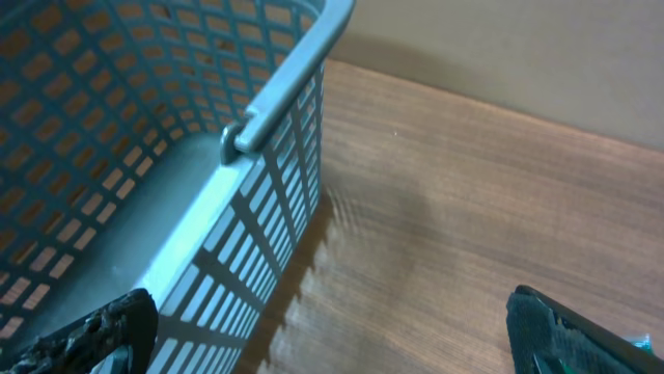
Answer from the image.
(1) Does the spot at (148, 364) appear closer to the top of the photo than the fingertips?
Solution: No.
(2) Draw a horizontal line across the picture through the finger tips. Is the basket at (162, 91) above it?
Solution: Yes.
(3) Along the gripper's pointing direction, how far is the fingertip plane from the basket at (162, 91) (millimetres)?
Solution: Roughly 348 millimetres.
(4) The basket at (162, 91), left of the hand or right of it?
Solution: I'm going with left.
